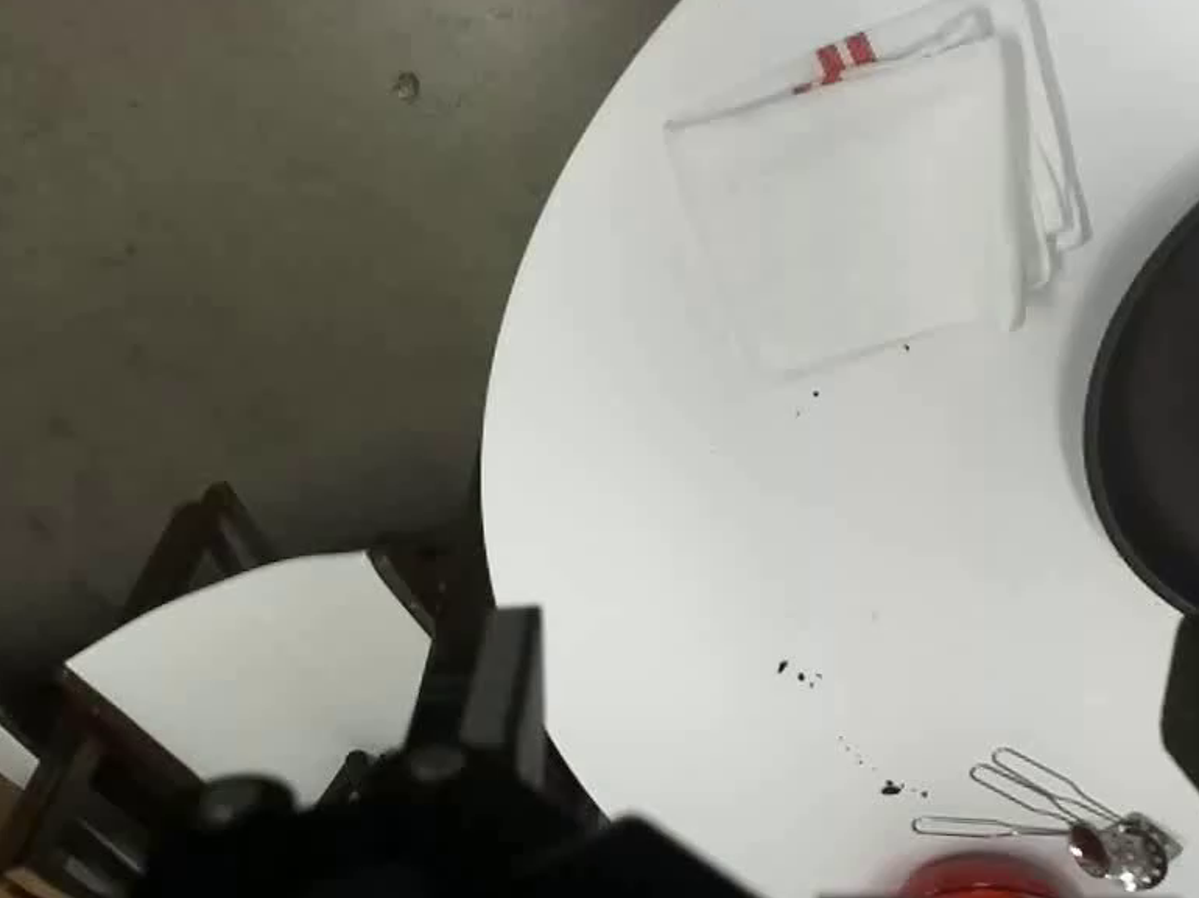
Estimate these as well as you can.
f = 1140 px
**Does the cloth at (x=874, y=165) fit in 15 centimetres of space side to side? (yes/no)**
No.

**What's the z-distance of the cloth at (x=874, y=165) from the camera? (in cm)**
56.8 centimetres.

